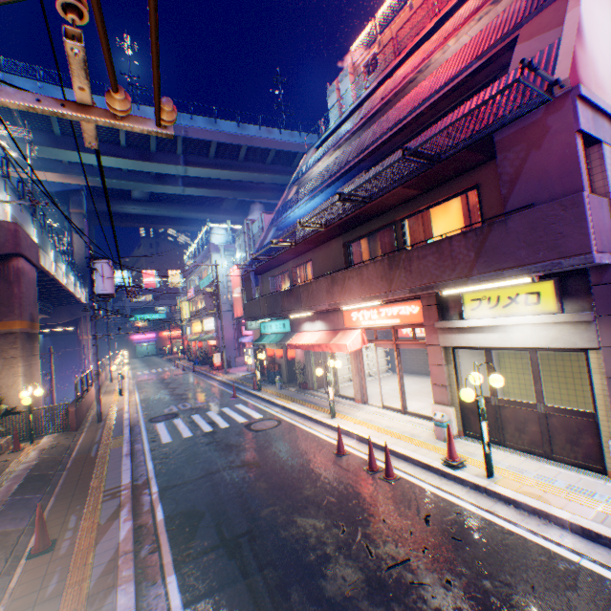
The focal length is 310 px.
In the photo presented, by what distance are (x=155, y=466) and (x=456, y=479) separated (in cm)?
852

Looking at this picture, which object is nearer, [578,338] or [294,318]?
[578,338]

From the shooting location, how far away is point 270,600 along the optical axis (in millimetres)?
4408

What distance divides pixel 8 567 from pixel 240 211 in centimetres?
5632

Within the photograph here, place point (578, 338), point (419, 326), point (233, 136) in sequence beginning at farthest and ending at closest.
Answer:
1. point (233, 136)
2. point (419, 326)
3. point (578, 338)

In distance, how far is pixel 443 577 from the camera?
176 inches

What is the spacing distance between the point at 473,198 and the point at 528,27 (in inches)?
158

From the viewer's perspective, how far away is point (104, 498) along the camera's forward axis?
24.3ft

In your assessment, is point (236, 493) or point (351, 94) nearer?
point (236, 493)

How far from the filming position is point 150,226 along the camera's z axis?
56.1 meters

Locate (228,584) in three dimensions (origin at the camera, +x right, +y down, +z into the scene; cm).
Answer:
(-120, 435, 476)

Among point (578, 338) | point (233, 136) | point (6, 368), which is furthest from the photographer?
point (233, 136)

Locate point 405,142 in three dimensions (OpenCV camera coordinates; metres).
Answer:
(4.02, -6.50, 12.25)

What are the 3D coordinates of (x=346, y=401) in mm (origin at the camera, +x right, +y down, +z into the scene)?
(1850, 4297, 13740)

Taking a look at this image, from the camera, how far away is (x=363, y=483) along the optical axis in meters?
7.22

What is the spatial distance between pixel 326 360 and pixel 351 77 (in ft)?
59.7

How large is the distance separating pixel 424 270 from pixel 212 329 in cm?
2881

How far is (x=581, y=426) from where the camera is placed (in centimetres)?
633

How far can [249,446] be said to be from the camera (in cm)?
1028

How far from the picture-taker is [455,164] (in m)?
7.82

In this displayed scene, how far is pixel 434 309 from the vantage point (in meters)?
8.95

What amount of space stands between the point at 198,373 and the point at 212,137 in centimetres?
2543

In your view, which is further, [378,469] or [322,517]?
[378,469]
